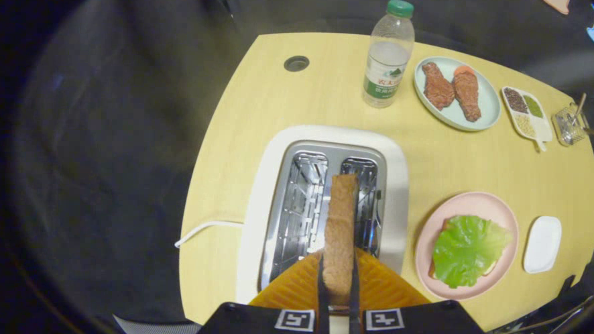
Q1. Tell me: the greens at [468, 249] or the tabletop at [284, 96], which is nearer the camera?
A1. The greens

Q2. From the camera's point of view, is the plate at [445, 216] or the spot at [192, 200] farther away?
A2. The spot at [192, 200]

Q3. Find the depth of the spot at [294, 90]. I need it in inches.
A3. About 17.1 inches

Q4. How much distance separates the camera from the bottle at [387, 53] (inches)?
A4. About 9.7 inches

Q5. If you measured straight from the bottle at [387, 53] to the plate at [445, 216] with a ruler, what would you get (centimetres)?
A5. About 29.3 centimetres

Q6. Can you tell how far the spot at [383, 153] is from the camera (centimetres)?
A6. About 17.2 centimetres

